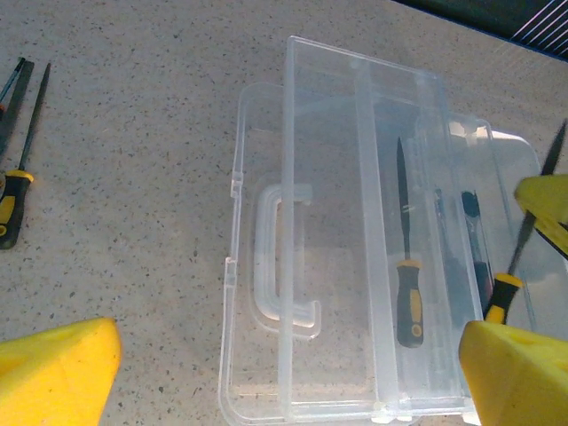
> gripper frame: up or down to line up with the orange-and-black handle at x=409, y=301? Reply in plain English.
In the gripper's frame, pointing straight at the orange-and-black handle at x=409, y=301 requires the gripper to move down.
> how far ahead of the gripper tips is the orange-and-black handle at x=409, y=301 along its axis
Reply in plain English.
The forward distance from the fingertips along the tool axis to the orange-and-black handle at x=409, y=301 is 12.2 centimetres.
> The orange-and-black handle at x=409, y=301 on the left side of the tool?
No.
